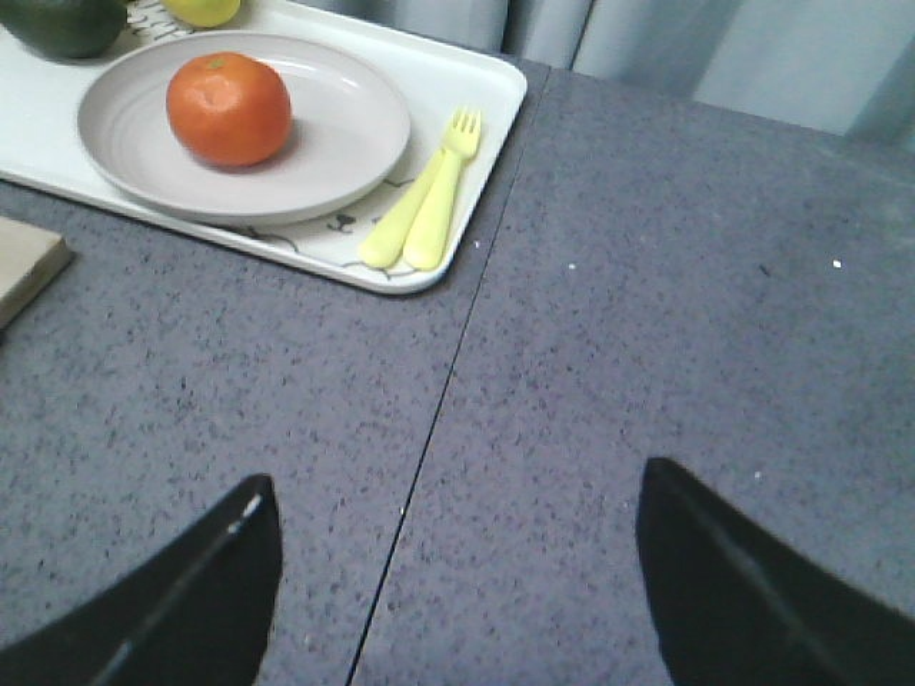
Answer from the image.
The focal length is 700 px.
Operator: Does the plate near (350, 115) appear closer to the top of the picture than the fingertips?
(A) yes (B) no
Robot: A
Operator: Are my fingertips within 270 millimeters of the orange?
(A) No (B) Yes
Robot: A
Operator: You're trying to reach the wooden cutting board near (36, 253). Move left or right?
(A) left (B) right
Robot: A
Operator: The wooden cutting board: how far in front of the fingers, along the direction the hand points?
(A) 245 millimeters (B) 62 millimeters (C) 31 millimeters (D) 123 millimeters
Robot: A
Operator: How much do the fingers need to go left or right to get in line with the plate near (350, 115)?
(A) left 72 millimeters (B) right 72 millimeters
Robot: A
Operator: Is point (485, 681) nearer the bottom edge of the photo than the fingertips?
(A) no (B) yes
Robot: B
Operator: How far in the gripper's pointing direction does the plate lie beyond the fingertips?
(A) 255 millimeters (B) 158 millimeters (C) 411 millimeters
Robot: C
